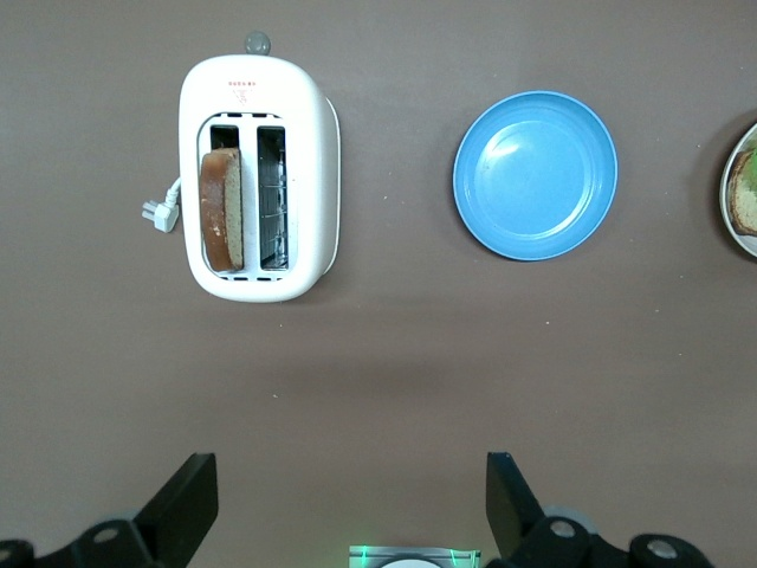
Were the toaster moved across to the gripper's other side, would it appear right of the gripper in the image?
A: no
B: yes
B

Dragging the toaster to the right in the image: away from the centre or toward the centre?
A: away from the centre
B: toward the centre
B

